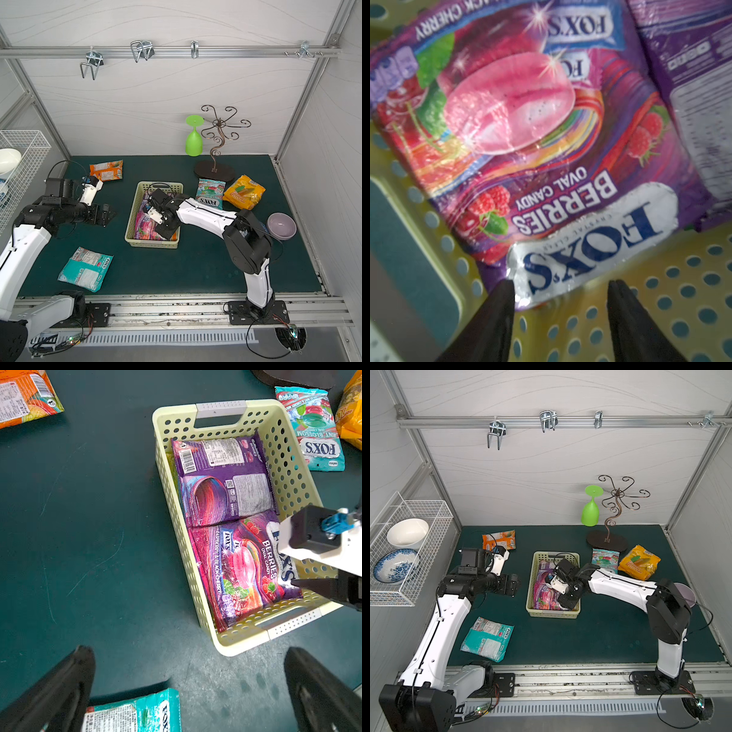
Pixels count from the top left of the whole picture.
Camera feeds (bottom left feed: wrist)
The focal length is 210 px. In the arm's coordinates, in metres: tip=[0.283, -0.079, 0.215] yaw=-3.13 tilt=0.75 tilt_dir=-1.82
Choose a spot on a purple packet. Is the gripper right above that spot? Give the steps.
Purple packet: pixel (223, 482)
Where the gripper would land: (155, 618)
Offset right in the image ≈ 0.088 m
Offset up in the image ≈ 0.179 m
Image right, in the arm's axes = (cos(yaw), sin(yaw)) = (cos(-3.13), sin(-3.13)) = (-1.000, -0.012)
Image up, in the arm's axes = (-sin(yaw), cos(yaw)) = (0.012, -1.000)
Move = offset right × image right + offset up × image up = 0.088 × (-1.000, -0.012) + 0.179 × (0.012, -1.000) = (-0.086, -0.180) m
Target = tip + move = (0.283, -0.079) + (-0.086, -0.180) = (0.197, -0.259) m
Distance to move = √((-0.086)² + (-0.180)²) = 0.199 m
Lined up (within 0.02 m)? 0.199 ≥ 0.02, so no
